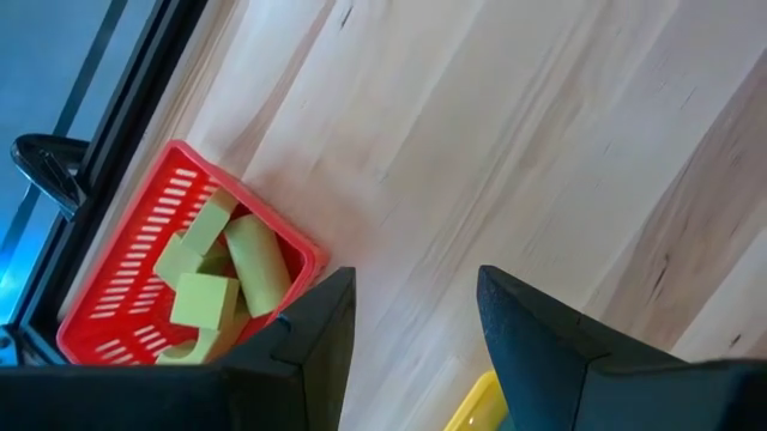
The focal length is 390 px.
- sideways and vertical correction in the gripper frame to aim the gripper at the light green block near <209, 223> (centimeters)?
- 11.2 cm to the left, 2.3 cm down
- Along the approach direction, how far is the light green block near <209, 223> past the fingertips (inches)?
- 4.4 in
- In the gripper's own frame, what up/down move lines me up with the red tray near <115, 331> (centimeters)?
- 10.5 cm down
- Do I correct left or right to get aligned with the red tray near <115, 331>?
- left
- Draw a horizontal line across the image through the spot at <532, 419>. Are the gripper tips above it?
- yes
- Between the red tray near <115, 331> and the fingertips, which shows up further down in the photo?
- the red tray near <115, 331>
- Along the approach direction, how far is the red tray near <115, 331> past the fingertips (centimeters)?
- 12.2 cm
